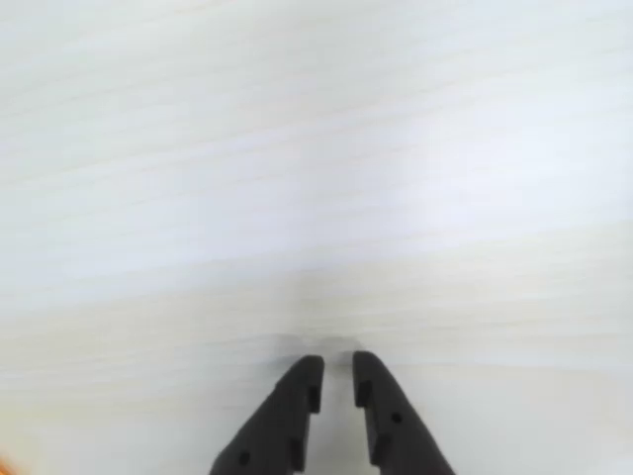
What distance separates point (x=488, y=249) from the camera?
Answer: 121 mm
Nearer to camera: point (x=19, y=127), or point (x=489, y=427)?
Answer: point (x=489, y=427)
Out of point (x=68, y=134) and point (x=436, y=203), which is closer in?
Answer: point (x=436, y=203)
How much distance lies between point (x=19, y=127) and point (x=507, y=310), point to point?
Answer: 209 mm
I'd like the distance from the camera to point (x=147, y=29).
Answer: 137 mm
How far off is point (x=507, y=310) from whoever took this picture?
Answer: 121 mm
How far apart are point (x=436, y=203) and point (x=147, y=29) in real space, point to point?
Answer: 132 mm
